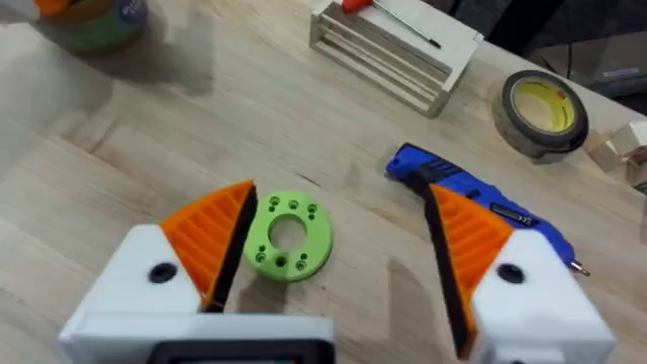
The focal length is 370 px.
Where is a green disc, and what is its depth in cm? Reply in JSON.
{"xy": [288, 266], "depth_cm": 34.2}
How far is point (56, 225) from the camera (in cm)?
35.0
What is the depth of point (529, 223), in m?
0.363
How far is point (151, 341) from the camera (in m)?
0.108
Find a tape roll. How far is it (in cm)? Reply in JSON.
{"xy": [551, 134], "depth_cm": 43.2}
